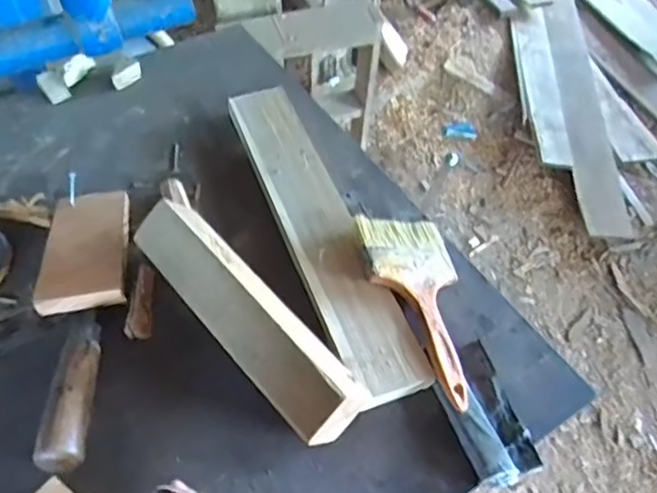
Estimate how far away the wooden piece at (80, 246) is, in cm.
52.8
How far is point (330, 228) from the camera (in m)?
0.55
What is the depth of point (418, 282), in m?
0.49
